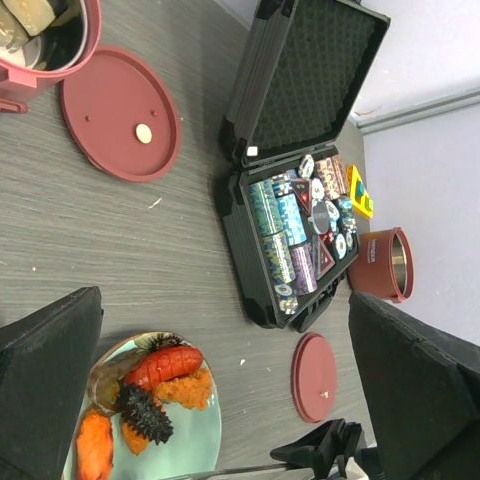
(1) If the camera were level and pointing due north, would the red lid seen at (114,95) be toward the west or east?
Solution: west
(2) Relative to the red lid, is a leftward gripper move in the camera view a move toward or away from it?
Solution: toward
